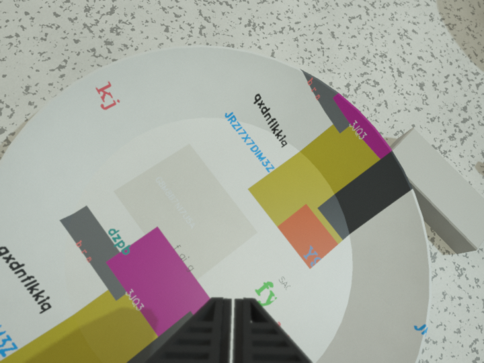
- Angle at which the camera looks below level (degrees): 68
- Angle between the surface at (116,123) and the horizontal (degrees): 36
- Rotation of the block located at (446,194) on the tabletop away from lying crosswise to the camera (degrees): 46
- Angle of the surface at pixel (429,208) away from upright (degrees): 1
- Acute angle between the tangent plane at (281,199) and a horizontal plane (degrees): 0
